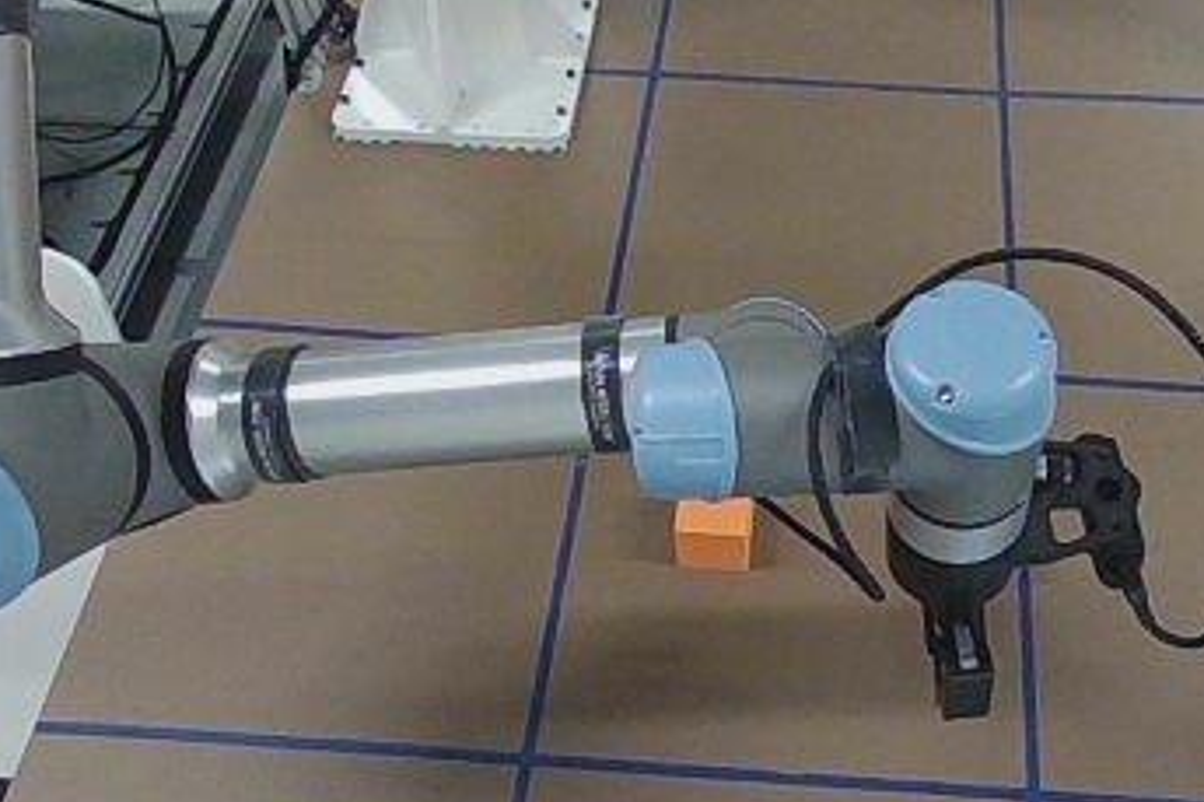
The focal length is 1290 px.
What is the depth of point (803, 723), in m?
1.04
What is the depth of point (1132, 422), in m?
1.21
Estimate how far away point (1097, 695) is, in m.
1.05
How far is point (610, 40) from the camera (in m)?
1.51
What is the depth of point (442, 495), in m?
1.16
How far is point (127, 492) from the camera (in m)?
0.68
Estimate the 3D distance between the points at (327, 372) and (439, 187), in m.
0.70
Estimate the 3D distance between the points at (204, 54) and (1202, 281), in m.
2.08
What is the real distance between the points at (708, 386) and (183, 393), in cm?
31.9
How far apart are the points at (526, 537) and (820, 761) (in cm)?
32.3
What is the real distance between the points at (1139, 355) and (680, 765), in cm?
58.7
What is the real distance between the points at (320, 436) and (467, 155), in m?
0.74
